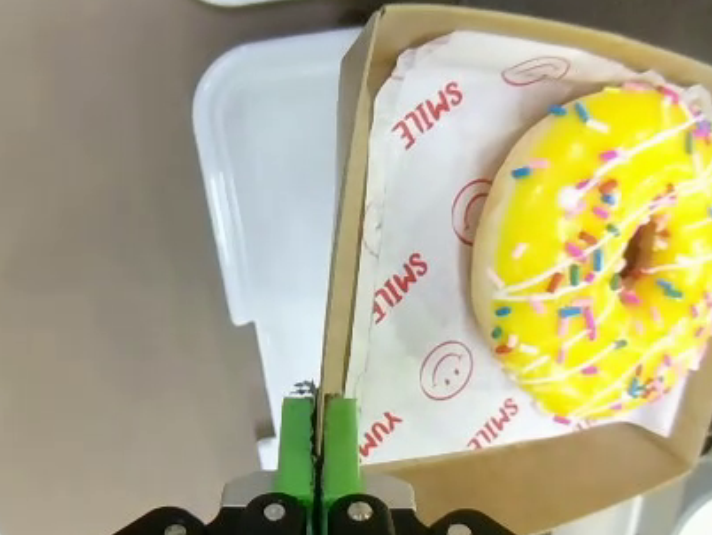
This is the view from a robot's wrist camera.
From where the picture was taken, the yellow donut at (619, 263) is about 15.4 centimetres away.
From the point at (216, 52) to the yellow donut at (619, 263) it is 31.8 centimetres.
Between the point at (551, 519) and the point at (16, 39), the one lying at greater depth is the point at (16, 39).
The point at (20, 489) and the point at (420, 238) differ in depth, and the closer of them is the point at (420, 238).
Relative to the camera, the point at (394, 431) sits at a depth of 17.7 centimetres.
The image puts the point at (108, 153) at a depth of 39.6 centimetres.
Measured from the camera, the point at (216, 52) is 39.4 centimetres away.
